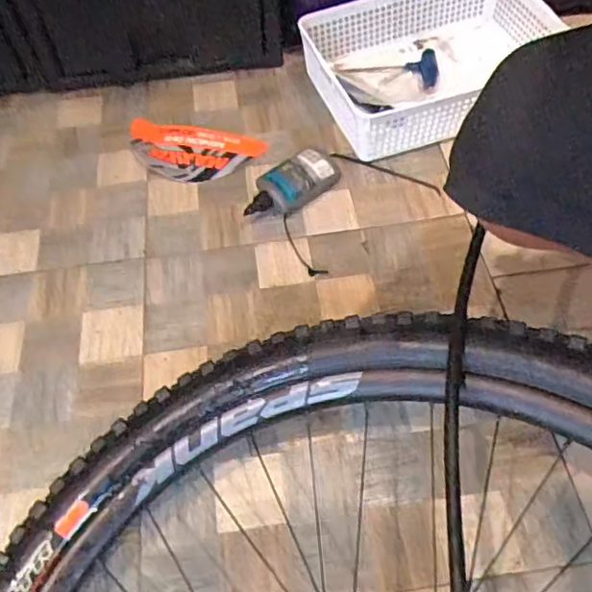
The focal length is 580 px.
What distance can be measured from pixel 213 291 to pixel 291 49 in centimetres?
48.1

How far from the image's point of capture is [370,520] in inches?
20.54

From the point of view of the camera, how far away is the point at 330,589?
493 mm

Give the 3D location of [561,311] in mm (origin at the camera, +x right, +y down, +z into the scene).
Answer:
(292, 17, 635)

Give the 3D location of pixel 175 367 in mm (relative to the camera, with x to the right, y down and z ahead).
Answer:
(-128, 76, 613)

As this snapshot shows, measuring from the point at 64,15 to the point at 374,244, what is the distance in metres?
0.548

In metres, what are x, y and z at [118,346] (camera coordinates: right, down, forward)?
(-0.196, 0.056, 0.637)

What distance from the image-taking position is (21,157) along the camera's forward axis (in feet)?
2.688

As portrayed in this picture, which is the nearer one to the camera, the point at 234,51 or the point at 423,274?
the point at 423,274

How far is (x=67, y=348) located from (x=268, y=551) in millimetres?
311

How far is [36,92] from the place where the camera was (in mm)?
897

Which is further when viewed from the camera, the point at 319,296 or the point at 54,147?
the point at 54,147

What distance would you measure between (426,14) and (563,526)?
0.742m

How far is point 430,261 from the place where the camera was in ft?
2.233

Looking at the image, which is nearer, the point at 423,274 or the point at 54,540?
the point at 54,540

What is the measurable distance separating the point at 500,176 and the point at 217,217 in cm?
42.5

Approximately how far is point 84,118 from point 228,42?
0.249 metres

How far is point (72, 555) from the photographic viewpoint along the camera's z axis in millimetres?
466

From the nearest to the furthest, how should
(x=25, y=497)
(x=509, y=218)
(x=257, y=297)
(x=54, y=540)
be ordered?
(x=509, y=218) < (x=54, y=540) < (x=25, y=497) < (x=257, y=297)

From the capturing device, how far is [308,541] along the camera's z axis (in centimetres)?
51.5

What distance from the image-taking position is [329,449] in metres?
0.566

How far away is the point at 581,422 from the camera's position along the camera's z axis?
434mm

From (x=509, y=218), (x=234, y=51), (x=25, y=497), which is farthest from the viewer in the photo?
(x=234, y=51)
